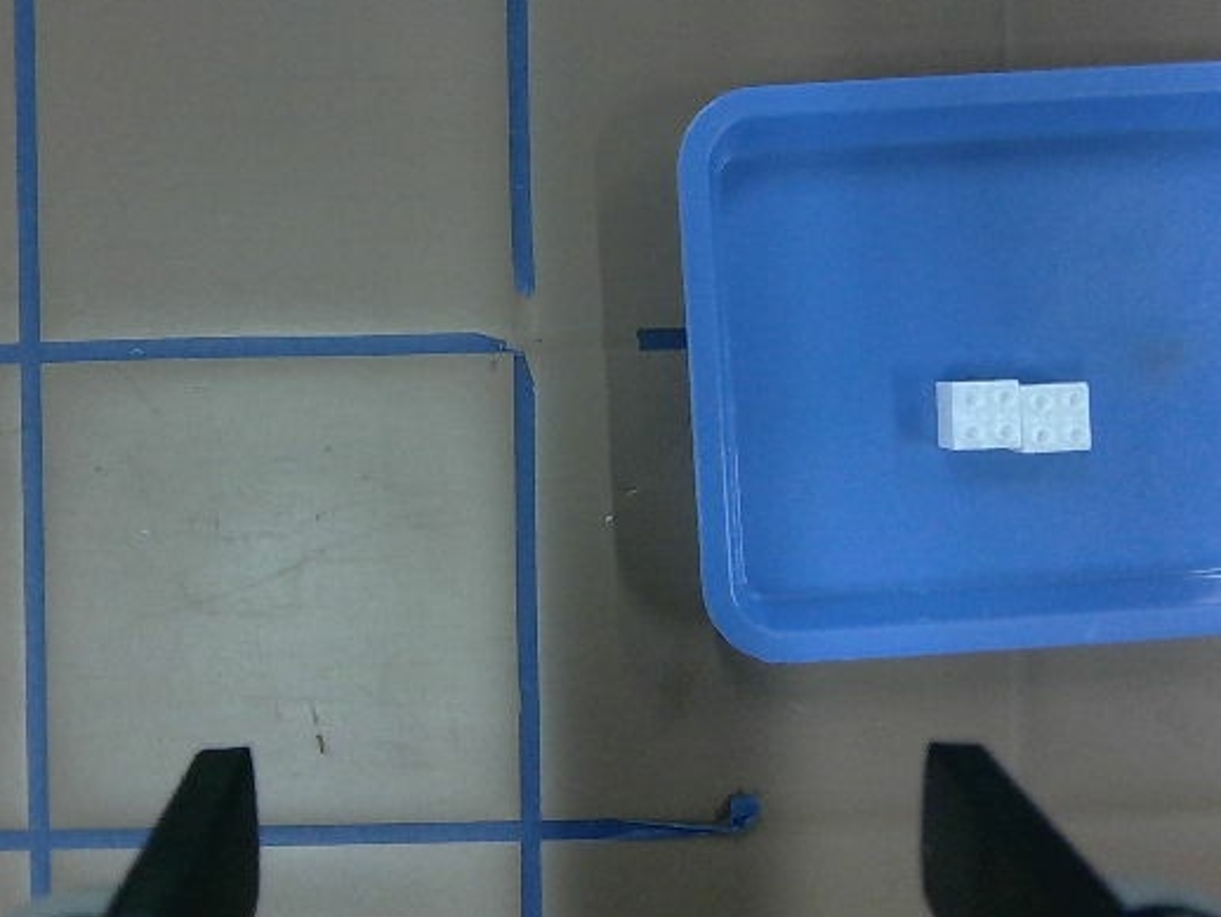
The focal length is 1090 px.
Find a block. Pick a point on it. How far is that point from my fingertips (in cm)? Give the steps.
Where the fingertips would meet: at (595, 757), depth ≈ 16.0 cm
Block: at (979, 408), depth ≈ 51.5 cm
Ahead = object depth - fingertip depth = 51.5 - 16.0 = 35.5 cm
Right of the fingertips ≈ 20.8 cm
Down from the fingertips ≈ -3.7 cm
Straight-line distance = √(ahead² + right² + down²) = √(35.5² + 20.8² + (-3.7)²) = 41.3 cm
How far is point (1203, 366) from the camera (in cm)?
53.4
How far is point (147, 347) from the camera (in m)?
0.534
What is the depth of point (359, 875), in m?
0.534
